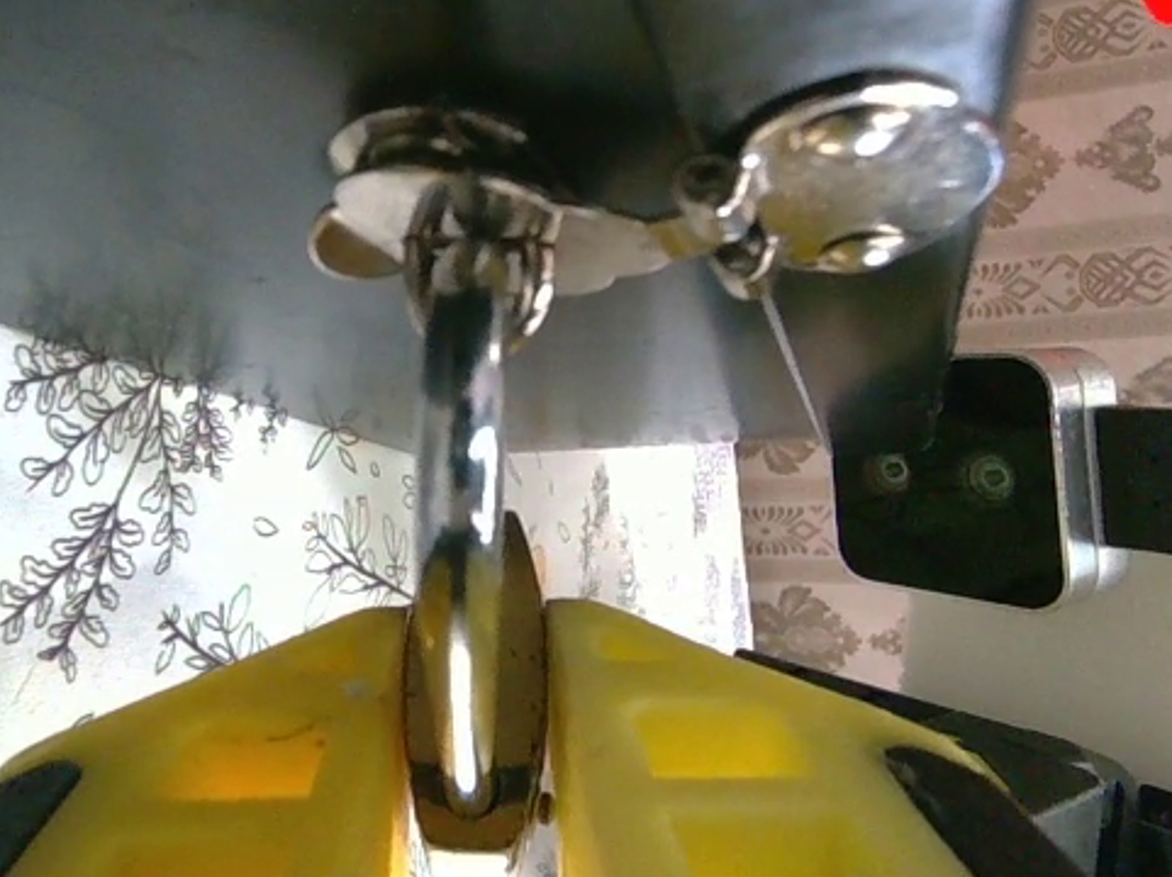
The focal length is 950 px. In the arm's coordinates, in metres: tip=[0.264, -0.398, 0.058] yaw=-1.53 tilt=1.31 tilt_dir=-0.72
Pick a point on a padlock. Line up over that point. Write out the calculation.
Padlock: at (466, 741)
Going straight down, the gripper lands at: (156, 650)
Offset right in the image ≈ -0.019 m, after correcting for the viewing angle (in raw pixels, the point is right of the landing spot)
Offset up in the image ≈ -0.006 m
Image right, in the arm's axes = (cos(yaw), sin(yaw)) = (cos(-1.53), sin(-1.53)) = (0.041, -0.999)
Image up, in the arm's axes = (-sin(yaw), cos(yaw)) = (0.999, 0.041)
Move = offset right × image right + offset up × image up = -0.019 × (0.041, -0.999) + (-0.006) × (0.999, 0.041) = (-0.007, 0.019) m
New position = tip + move = (0.264, -0.398) + (-0.007, 0.019) = (0.257, -0.379) m
Distance to move = √((-0.007)² + 0.019²) = 0.02025 m
Lined up to begin with (within 0.02 m)? 0.02025 ≥ 0.02, so no
